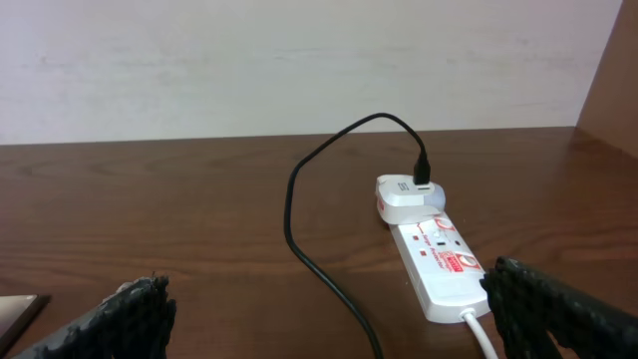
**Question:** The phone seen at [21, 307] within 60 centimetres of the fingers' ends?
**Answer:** Yes.

